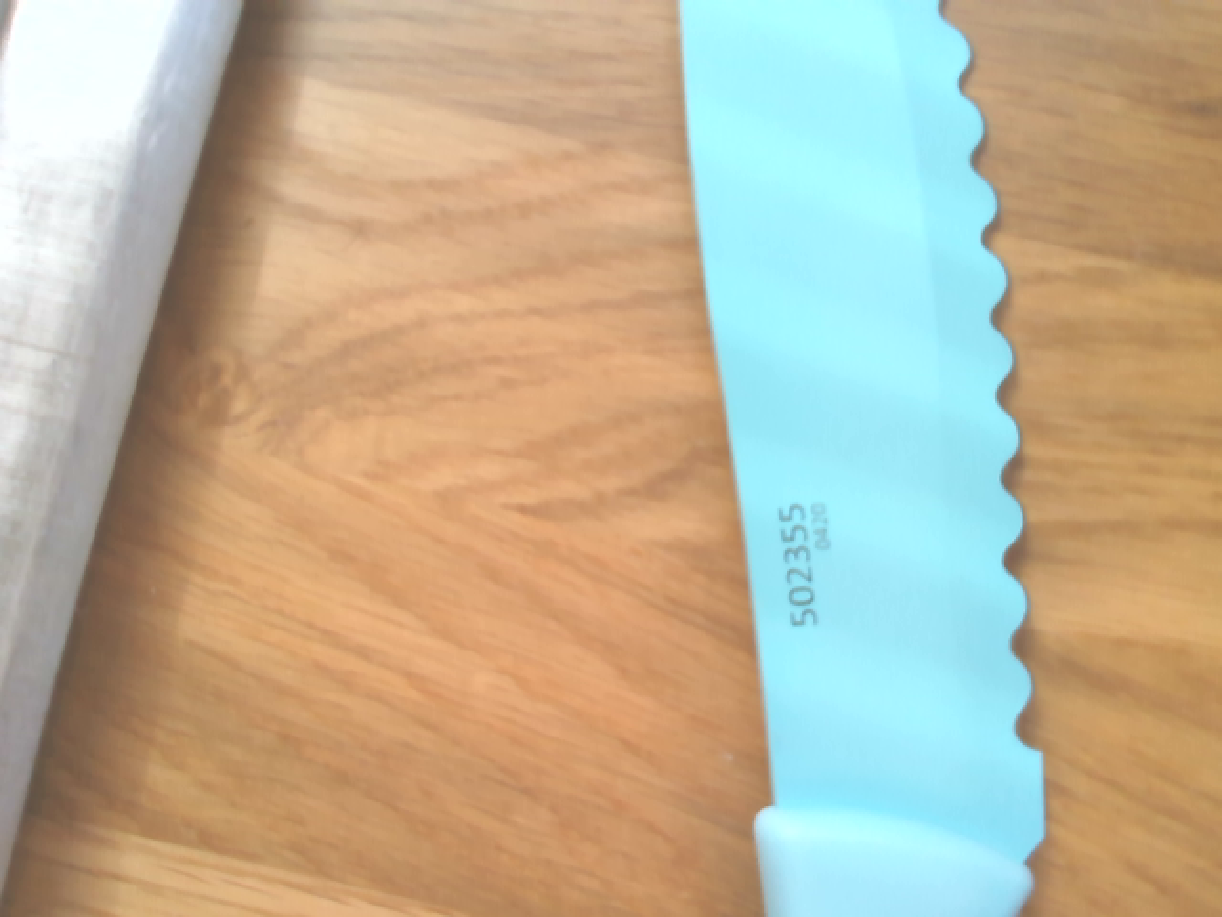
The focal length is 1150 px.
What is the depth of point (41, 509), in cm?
13.8
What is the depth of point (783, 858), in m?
0.139
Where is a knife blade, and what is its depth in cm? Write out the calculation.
Position in the image: (860, 480)
Edges: (736, 469), (1017, 441)
Apparent size = sqrt((1017 - 736)^2 + (469 - 441)^2) = 282 px
Actual size ≈ 3.6 cm
Distance = focal length * actual size / apparent size = 1150 * 3.6 / 282 = 14.7 cm
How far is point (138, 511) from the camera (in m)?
0.152
